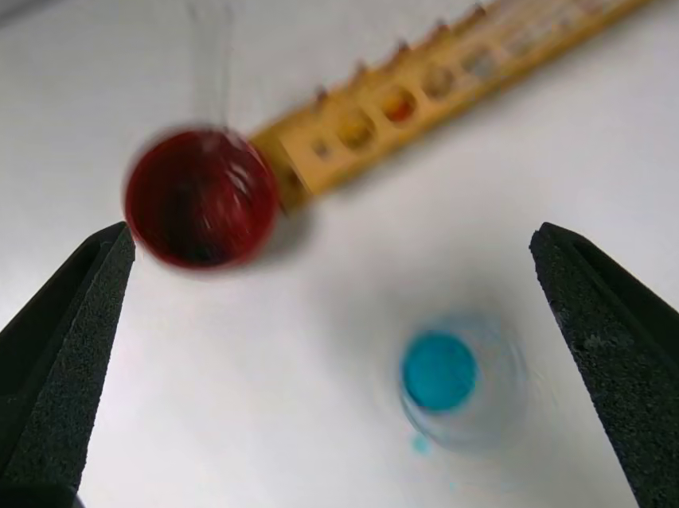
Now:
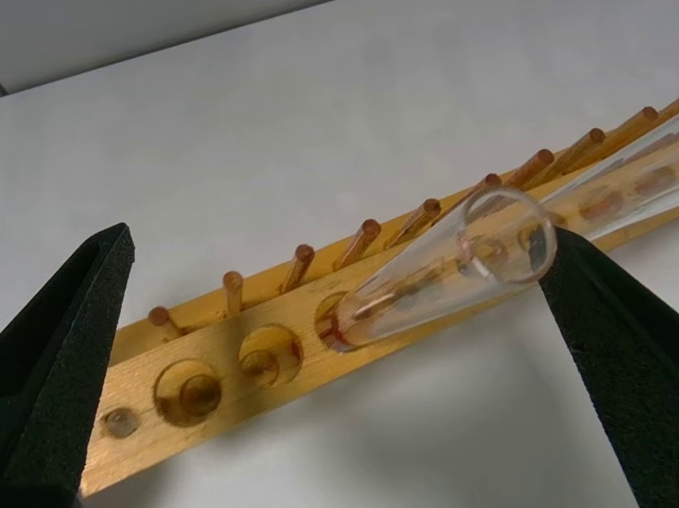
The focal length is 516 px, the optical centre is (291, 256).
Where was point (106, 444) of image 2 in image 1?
[316, 161]
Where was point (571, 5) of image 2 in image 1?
out of view
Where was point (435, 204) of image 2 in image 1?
[480, 8]
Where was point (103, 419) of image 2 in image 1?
[312, 148]
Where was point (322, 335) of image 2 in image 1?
[425, 92]
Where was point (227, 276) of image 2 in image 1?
[358, 66]
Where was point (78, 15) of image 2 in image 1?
out of view
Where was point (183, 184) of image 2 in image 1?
[284, 21]
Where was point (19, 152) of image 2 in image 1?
[159, 7]
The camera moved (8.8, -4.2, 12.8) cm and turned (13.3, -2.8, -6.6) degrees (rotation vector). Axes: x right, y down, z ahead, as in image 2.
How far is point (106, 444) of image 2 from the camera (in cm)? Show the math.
In image 1: (316, 161)
Lens distortion: small
With the camera's turn undone = (316, 161) rotated by (-13.3, 2.8, 6.6) degrees = (345, 286)
Shift in x = 345 - 106 = 239 px
Pixels from centre = 345 - 291 = 54 px
Depth = (focal length · move right - pixels from centre · move ahead) / shift = (516 · 8.8 - 54 · 12.8) / 239 = (4540.8 - 691.2) / 239 = 3849.6 / 239 = 16.1 cm
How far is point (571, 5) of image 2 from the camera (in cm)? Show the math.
In image 1: out of view, so can't triangulate
Depth ≈ 34.9 cm
